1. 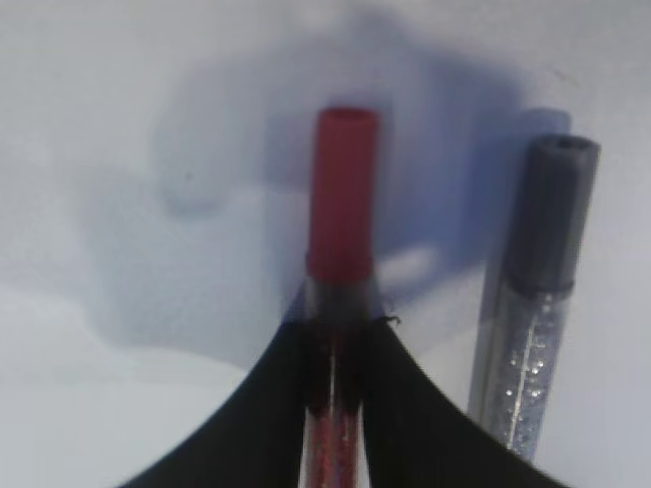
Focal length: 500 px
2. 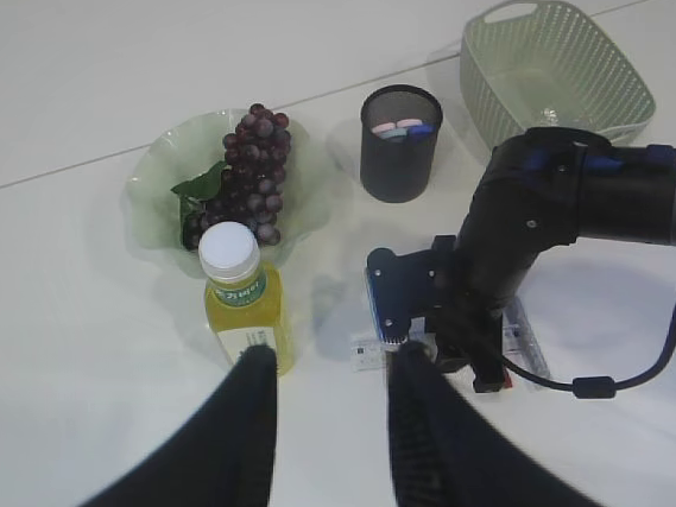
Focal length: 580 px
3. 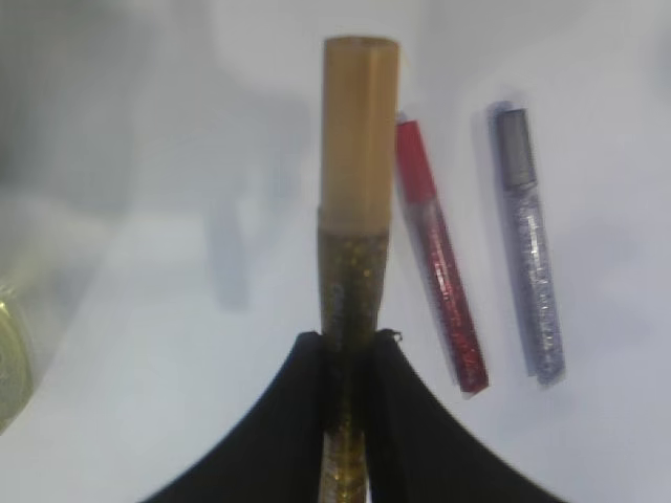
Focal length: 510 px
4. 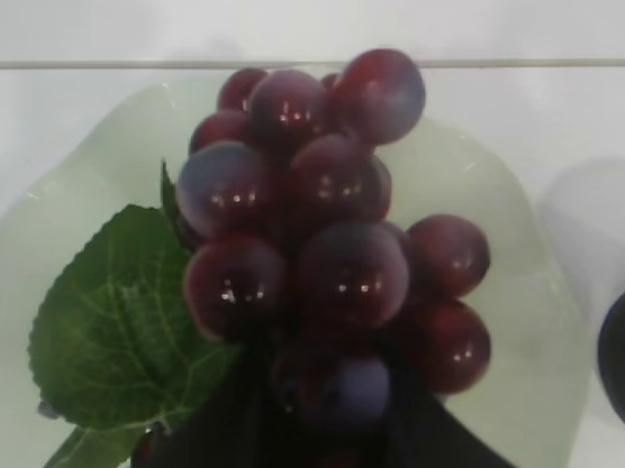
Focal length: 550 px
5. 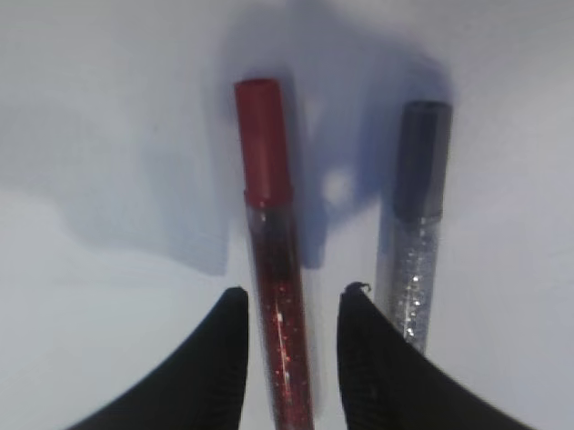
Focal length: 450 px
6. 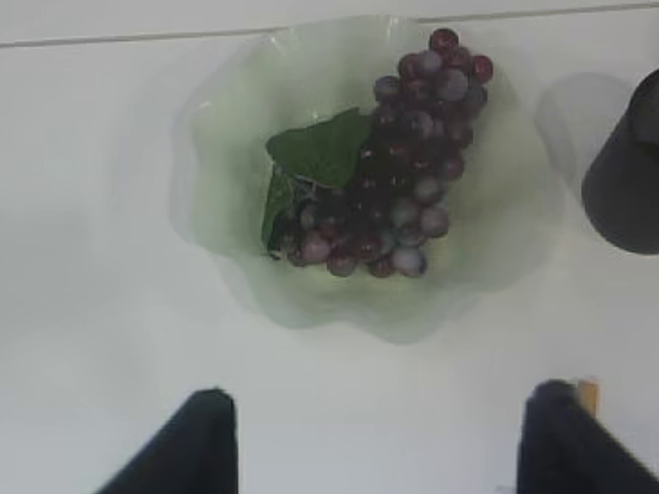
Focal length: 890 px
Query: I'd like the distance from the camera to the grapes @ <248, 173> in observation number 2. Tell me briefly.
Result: Maybe 59.1 cm.
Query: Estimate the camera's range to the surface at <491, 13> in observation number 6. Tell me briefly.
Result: Approximately 64.0 cm.
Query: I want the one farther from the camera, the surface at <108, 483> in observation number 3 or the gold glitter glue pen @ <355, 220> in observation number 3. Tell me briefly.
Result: The surface at <108, 483> in observation number 3 is the more distant one.
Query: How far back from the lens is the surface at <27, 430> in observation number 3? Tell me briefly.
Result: The depth is 23.2 cm.
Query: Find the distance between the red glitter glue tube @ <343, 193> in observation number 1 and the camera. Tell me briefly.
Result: It's roughly 9.8 cm from the lens.
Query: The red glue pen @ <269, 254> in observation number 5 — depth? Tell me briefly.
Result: Roughly 12.9 cm from the viewpoint.
